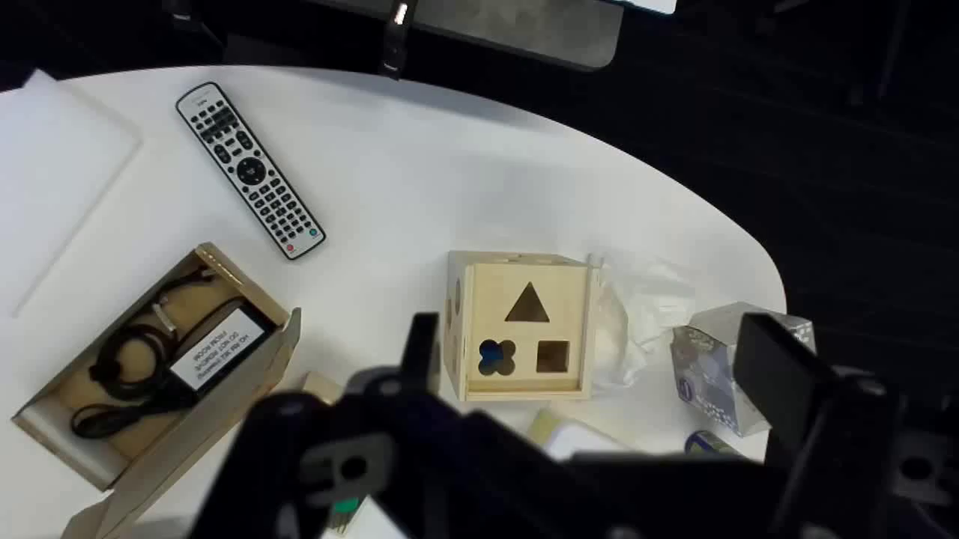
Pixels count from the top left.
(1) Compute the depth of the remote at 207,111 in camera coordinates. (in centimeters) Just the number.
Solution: 58.4
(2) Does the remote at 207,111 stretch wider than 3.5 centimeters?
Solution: yes
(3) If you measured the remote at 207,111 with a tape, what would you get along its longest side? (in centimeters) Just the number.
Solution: 20.6
